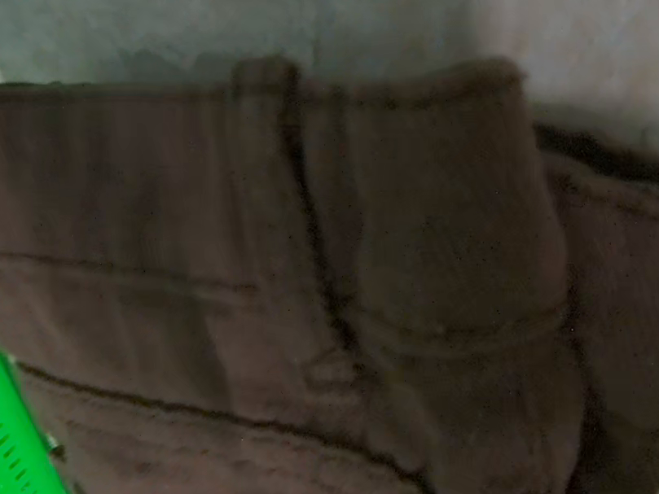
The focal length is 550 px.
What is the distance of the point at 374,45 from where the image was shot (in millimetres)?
107

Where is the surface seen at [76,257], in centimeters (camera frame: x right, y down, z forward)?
(-5.1, 0.3, 12.4)

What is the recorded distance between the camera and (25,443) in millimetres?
303

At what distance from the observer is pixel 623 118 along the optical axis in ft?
0.28

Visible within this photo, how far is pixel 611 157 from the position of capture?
0.289 feet

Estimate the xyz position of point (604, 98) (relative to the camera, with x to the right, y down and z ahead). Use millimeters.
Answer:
(45, -23, 86)

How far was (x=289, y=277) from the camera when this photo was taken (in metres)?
0.10

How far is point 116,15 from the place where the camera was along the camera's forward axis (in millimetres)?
147

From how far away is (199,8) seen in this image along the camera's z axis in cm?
13.1

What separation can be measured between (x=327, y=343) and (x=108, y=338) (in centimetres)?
5.6

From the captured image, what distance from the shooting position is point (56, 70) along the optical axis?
0.17m

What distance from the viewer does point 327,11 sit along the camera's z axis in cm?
11.1

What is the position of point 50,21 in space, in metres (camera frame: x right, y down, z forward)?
(-0.072, -0.056, 0.164)

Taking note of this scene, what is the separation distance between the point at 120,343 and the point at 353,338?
2.29 inches
